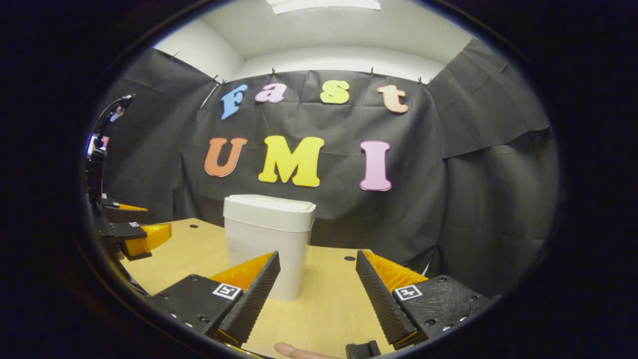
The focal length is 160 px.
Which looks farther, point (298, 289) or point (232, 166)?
point (232, 166)

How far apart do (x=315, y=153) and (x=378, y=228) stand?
0.58 m

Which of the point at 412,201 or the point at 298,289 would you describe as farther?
the point at 412,201

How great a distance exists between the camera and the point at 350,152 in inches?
33.23

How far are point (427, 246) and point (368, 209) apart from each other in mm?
470

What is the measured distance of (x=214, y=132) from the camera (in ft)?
2.98

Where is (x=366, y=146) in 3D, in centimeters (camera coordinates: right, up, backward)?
(25.1, 23.5, -82.4)

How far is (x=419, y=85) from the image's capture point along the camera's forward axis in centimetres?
78.9

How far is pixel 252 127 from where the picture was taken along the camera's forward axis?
35.92 inches

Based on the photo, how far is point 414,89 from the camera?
79.1cm

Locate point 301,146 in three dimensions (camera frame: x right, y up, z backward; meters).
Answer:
(-0.106, 0.246, -0.871)

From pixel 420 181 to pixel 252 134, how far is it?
1060 mm

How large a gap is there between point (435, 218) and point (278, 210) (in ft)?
2.86

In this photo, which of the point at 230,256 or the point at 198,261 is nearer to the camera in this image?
the point at 230,256

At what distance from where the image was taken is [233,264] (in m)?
0.29

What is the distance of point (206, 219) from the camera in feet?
2.79

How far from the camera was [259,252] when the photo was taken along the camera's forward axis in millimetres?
291

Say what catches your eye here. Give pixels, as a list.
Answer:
- dark stand [99,149]
